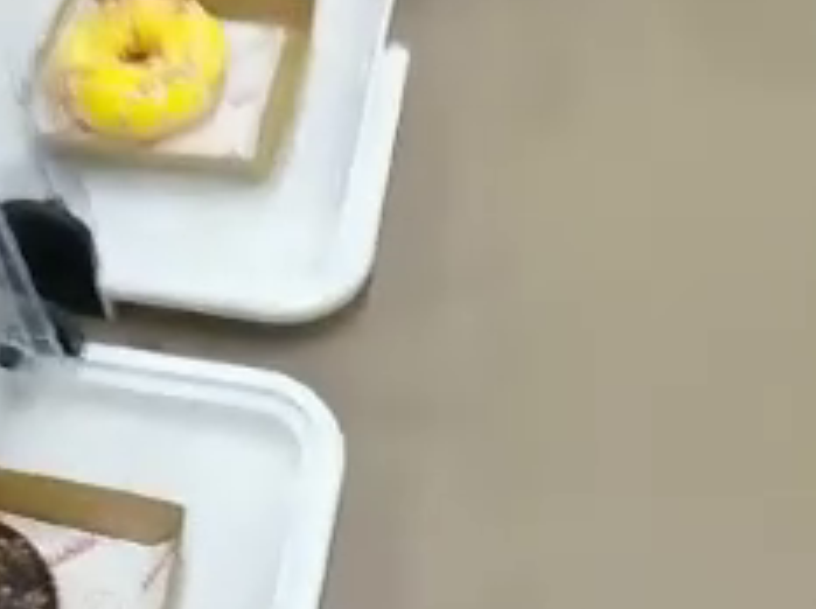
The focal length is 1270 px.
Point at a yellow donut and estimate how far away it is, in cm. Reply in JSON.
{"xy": [141, 54], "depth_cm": 67.0}
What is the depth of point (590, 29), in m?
0.730
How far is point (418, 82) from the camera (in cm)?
70.2
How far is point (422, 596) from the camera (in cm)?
54.0
